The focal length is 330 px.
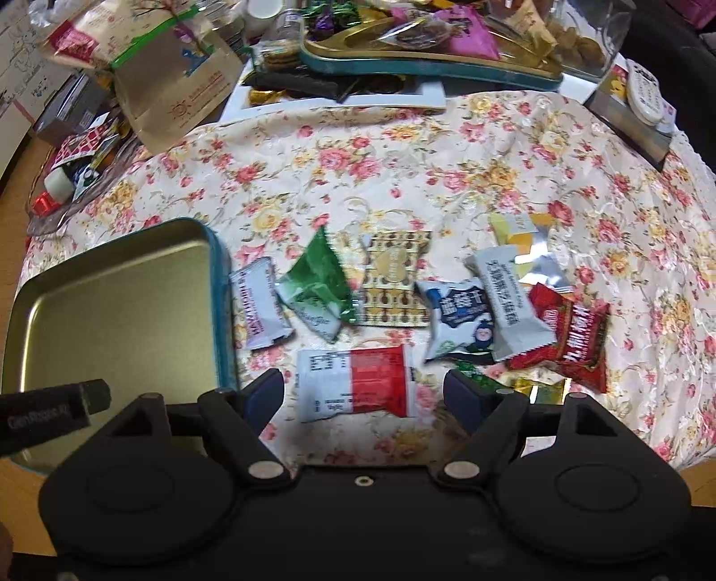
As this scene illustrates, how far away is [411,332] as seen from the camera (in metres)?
0.220

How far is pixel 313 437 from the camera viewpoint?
19.9 cm

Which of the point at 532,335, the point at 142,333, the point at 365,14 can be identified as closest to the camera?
the point at 532,335

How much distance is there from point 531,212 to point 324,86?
0.220 meters

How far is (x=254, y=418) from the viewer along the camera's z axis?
102 millimetres

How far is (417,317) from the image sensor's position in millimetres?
213

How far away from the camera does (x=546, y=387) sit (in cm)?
18.5

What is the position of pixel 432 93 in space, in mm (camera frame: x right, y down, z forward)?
(63, -195, 278)

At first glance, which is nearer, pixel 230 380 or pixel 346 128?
pixel 230 380

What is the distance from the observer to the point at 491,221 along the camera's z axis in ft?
0.792

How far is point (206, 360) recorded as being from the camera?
0.220 meters

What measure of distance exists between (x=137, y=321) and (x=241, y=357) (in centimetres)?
10.9

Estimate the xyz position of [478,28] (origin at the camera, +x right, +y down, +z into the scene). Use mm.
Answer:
(118, -280, 255)

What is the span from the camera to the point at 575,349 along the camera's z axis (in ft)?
0.588

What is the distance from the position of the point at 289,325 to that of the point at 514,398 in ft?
0.536

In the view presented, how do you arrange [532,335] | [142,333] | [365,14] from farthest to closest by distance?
[365,14] → [142,333] → [532,335]

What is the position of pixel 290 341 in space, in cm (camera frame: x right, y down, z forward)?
(-5.2, 3.2, 22.4)

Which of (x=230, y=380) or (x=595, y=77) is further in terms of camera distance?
(x=595, y=77)

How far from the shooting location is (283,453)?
7.72 inches

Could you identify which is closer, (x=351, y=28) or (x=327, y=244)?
(x=327, y=244)

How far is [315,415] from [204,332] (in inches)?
4.11

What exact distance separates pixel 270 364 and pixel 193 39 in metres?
0.353

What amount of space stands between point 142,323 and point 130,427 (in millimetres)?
211
